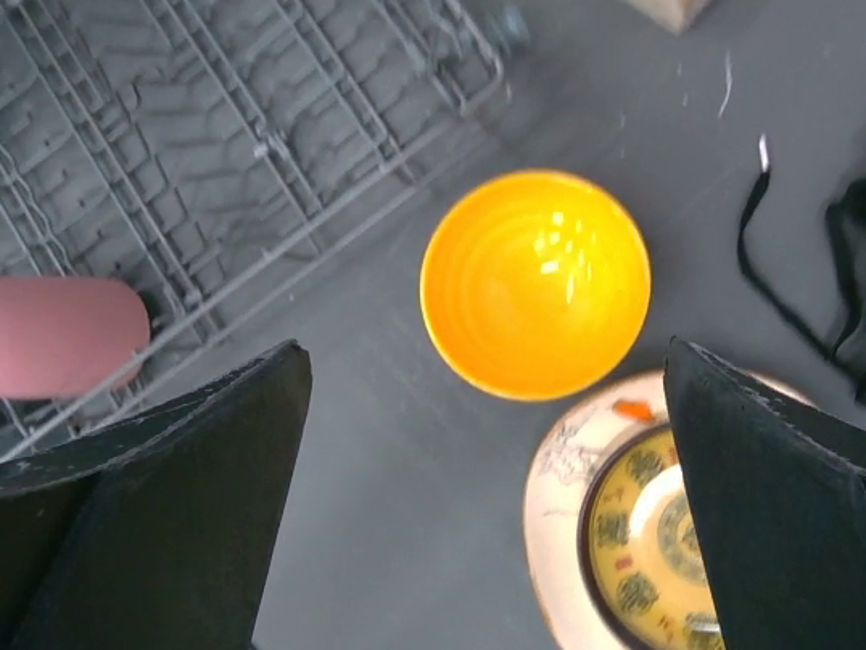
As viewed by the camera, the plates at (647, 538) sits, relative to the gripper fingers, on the right.
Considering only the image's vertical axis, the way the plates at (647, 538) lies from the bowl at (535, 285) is down.
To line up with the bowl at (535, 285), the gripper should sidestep right.
